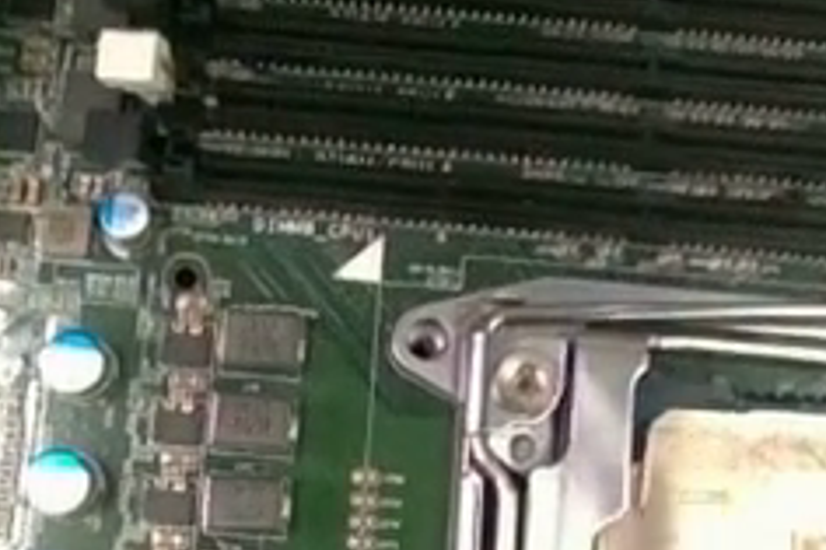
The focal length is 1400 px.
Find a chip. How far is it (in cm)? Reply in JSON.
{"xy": [260, 338], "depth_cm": 17.9}
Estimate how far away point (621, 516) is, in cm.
17.2
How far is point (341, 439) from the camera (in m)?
0.179
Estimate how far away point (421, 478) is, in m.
0.179
